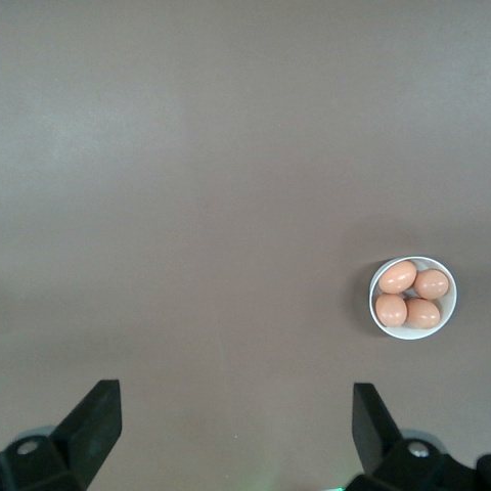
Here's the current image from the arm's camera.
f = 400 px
Q1. tool tip to the egg at <399, 276>, distance please
Roughly is fine.
A1. 41 cm

